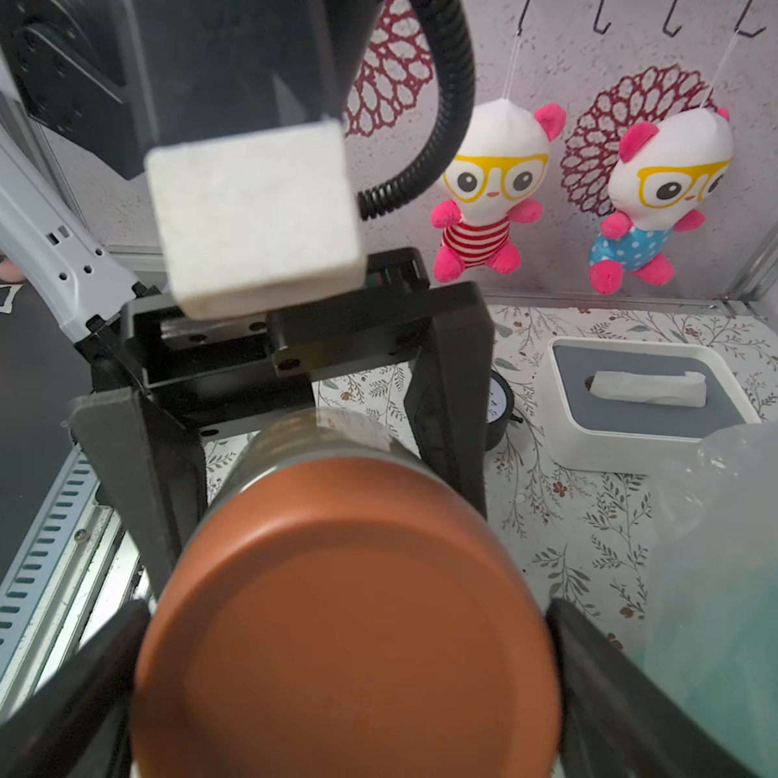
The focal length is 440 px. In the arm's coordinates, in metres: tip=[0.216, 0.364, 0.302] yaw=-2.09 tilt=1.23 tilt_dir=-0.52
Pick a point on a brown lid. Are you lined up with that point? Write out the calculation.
Brown lid: at (347, 646)
Spot straight below the gripper: (351, 628)
Offset right in the image ≈ -0.001 m
Offset up in the image ≈ -0.009 m
Image right, in the arm's axes = (cos(yaw), sin(yaw)) = (cos(-2.09), sin(-2.09)) = (-0.496, -0.868)
Image up, in the arm's axes = (-sin(yaw), cos(yaw)) = (0.868, -0.496)
Move = offset right × image right + offset up × image up = -0.001 × (-0.496, -0.868) + (-0.009) × (0.868, -0.496) = (-0.007, 0.005) m
New position = tip + move = (0.216, 0.364) + (-0.007, 0.005) = (0.209, 0.369) m
Distance to move = √((-0.007)² + 0.005²) = 0.009 m
Lined up (within 0.02 m)? 0.009 < 0.02, so yes
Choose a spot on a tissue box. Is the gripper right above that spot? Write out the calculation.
Tissue box: at (610, 436)
Spot straight below the gripper: (351, 628)
Offset right in the image ≈ 0.245 m
Offset up in the image ≈ 0.222 m
Image right, in the arm's axes = (cos(yaw), sin(yaw)) = (cos(-2.09), sin(-2.09)) = (-0.496, -0.868)
Image up, in the arm's axes = (-sin(yaw), cos(yaw)) = (0.868, -0.496)
Move = offset right × image right + offset up × image up = 0.245 × (-0.496, -0.868) + 0.222 × (0.868, -0.496) = (0.071, -0.323) m
New position = tip + move = (0.216, 0.364) + (0.071, -0.323) = (0.287, 0.041) m
Distance to move = √(0.071² + (-0.323)²) = 0.331 m
Lined up (within 0.02 m)? 0.331 ≥ 0.02, so no
